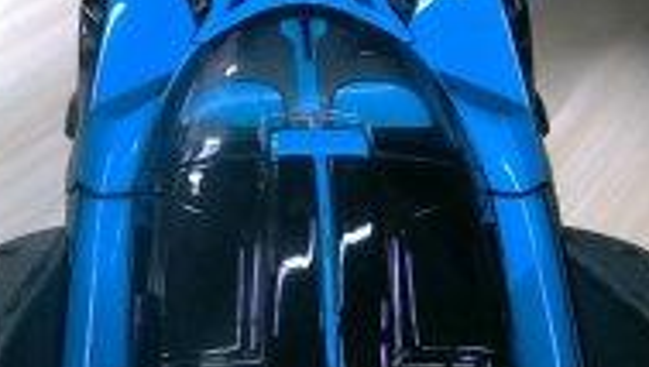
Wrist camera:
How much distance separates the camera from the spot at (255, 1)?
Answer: Roughly 99 millimetres.
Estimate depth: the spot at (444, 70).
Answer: Roughly 97 millimetres.
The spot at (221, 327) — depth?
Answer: 78 millimetres, roughly.
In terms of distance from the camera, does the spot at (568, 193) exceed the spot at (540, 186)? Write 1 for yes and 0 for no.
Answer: 1
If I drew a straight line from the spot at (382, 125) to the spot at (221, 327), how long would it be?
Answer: I get 30 millimetres.
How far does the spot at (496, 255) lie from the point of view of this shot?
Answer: 85 millimetres.
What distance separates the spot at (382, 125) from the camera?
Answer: Looks like 89 millimetres.
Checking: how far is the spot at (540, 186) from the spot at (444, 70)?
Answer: Straight line: 19 millimetres.
